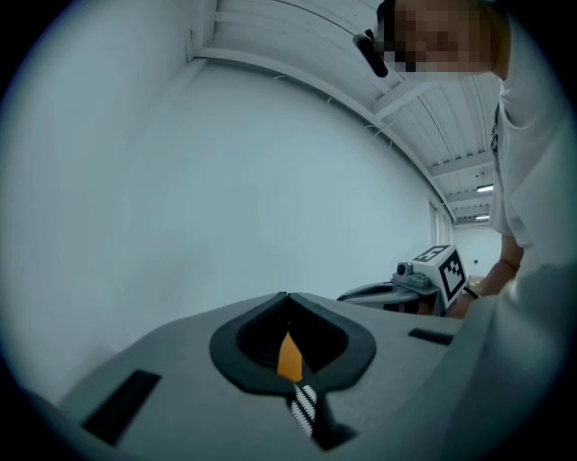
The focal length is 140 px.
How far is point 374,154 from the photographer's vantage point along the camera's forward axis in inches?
54.76

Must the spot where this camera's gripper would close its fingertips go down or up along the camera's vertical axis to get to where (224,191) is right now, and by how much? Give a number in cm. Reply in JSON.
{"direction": "up", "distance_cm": 27.9}

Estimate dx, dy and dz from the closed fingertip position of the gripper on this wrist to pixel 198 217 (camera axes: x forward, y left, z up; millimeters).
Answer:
(581, 519, 119)

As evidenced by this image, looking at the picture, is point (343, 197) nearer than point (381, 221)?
Yes

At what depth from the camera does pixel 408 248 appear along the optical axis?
150.8cm

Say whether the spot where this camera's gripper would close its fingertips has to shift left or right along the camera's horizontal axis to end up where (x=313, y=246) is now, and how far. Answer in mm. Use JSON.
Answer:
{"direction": "right", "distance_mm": 164}

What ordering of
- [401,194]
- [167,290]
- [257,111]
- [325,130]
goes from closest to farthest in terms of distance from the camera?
[167,290] < [257,111] < [325,130] < [401,194]

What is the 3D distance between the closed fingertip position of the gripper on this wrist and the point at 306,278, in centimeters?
86.0

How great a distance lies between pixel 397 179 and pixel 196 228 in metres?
2.32

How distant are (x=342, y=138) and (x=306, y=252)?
1203 mm

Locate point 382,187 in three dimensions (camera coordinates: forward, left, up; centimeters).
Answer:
(136.7, -108.8, 48.0)

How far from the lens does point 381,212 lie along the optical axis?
51.29 inches

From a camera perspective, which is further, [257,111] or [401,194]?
[401,194]

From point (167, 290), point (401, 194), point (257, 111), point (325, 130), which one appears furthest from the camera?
point (401, 194)

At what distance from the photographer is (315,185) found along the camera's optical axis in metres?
1.00

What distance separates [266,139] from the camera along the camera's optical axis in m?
0.88

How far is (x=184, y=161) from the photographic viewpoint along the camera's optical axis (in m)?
0.67

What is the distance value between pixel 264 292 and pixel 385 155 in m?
2.16

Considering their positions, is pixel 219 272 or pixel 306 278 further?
pixel 306 278

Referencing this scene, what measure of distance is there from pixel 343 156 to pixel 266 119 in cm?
77.1

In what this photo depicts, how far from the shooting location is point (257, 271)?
792mm

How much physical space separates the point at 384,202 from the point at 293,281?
1326 mm

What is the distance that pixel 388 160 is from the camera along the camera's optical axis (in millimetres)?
1517

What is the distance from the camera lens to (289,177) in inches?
36.46

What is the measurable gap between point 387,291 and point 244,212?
77.3 centimetres

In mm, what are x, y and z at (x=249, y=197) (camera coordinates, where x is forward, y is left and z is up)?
(811, 244, 194)

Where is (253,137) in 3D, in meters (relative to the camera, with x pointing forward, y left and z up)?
(0.849, 0.250, 0.655)
